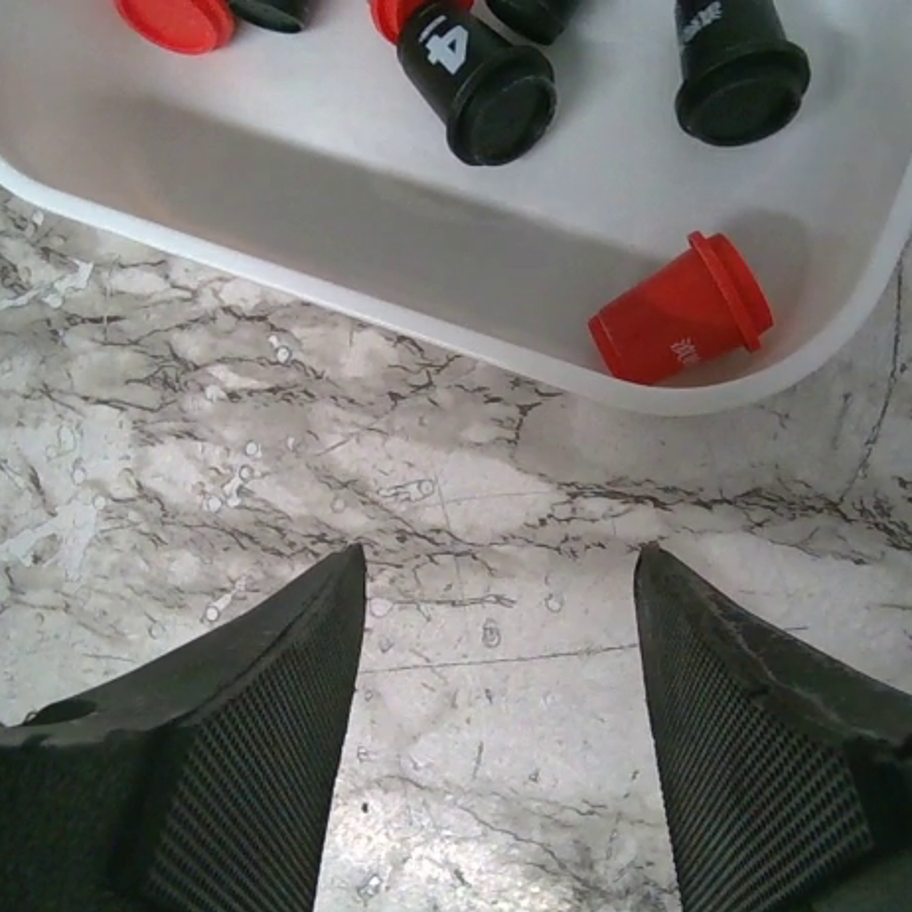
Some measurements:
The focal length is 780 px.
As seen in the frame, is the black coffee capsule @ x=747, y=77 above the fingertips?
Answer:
Yes.
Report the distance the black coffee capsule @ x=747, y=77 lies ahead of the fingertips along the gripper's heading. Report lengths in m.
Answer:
0.13 meters.
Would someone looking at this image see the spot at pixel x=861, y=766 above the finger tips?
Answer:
No.
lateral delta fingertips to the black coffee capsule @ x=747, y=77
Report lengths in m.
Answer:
0.07 meters right.
